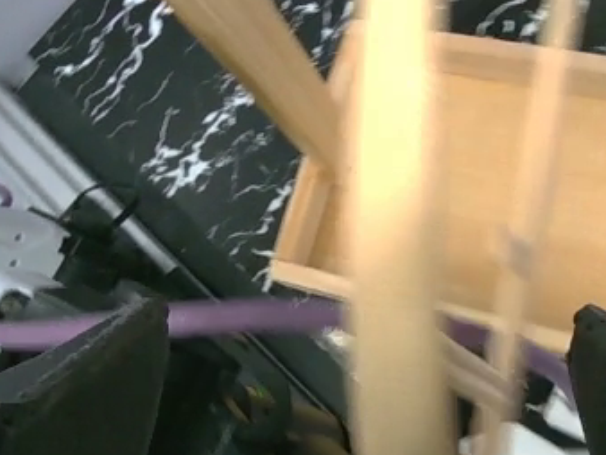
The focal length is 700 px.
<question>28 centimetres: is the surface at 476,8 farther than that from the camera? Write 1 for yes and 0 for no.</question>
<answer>1</answer>
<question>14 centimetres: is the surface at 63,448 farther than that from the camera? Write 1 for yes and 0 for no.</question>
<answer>0</answer>
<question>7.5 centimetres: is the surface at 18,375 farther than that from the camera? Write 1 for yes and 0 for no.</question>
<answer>1</answer>
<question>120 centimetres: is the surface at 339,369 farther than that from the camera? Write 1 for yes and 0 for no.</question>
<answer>0</answer>
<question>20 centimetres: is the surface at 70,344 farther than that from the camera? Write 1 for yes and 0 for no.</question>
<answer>0</answer>
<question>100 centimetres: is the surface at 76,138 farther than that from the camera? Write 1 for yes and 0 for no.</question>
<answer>0</answer>
